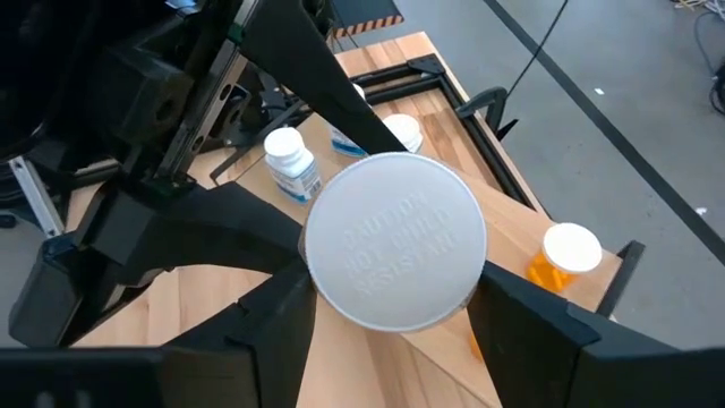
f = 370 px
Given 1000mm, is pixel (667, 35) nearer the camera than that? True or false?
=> false
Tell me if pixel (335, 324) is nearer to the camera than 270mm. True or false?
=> false
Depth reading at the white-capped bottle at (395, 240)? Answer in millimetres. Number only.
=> 92
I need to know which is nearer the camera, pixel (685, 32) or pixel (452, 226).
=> pixel (452, 226)
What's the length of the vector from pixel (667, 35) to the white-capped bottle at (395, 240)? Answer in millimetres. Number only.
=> 2693
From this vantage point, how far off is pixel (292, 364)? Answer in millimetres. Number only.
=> 79
